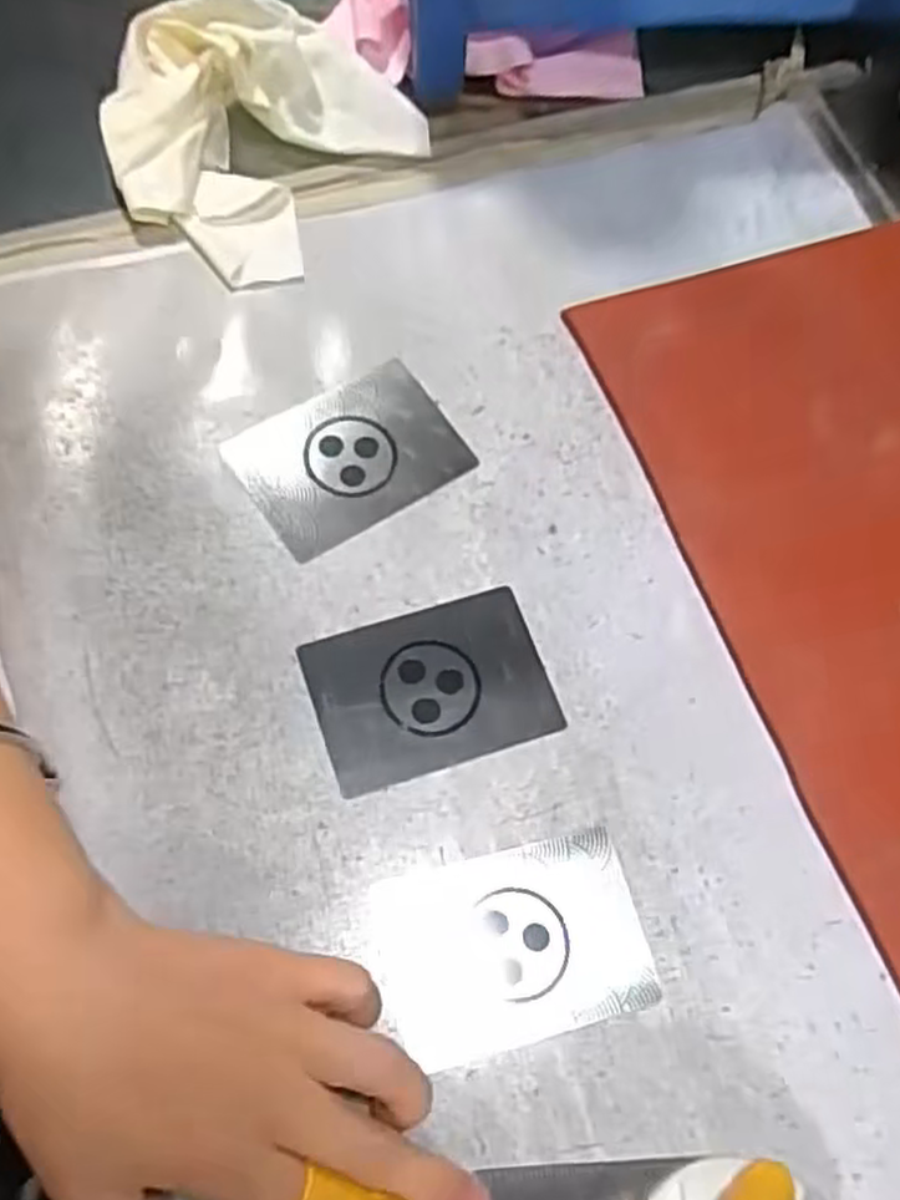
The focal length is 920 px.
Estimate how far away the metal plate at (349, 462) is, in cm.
37.7
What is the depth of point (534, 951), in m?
0.31
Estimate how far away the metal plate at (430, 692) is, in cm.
34.5
